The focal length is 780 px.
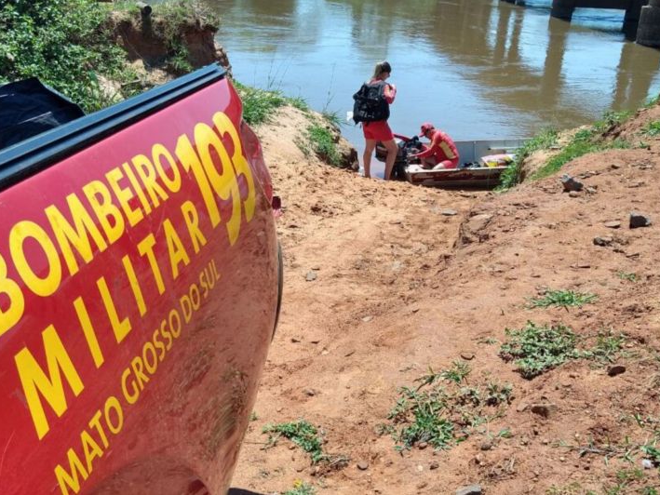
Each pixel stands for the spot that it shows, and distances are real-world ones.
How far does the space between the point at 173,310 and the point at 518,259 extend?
355 centimetres

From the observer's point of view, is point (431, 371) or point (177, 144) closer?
point (177, 144)

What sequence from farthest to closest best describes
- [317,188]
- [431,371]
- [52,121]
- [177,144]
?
[317,188]
[431,371]
[52,121]
[177,144]

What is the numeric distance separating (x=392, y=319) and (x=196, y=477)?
2.83 m

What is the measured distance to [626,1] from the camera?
28.2 m

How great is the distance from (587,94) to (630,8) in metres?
12.0

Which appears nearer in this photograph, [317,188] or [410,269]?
[410,269]

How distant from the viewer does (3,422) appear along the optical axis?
55.2 inches

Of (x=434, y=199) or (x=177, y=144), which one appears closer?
(x=177, y=144)

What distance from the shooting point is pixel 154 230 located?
193 centimetres

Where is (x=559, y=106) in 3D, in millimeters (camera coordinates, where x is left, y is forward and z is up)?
(-5006, 16927, 3071)

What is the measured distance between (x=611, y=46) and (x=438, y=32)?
5.54 m

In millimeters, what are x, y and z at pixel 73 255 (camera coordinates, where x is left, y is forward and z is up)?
(537, 1634, -17)

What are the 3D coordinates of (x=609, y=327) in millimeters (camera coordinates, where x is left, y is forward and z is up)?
(-1379, 3836, -393)

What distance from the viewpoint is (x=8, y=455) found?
140 centimetres

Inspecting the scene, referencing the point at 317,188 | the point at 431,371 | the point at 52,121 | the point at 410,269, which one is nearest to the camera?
the point at 52,121

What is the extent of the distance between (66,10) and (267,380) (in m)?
6.39

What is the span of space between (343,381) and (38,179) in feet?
9.01

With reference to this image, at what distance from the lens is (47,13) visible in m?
8.64

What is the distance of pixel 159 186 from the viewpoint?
202cm

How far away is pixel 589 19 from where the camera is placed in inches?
1211

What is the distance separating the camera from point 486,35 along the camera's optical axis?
84.6ft

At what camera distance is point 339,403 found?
156 inches
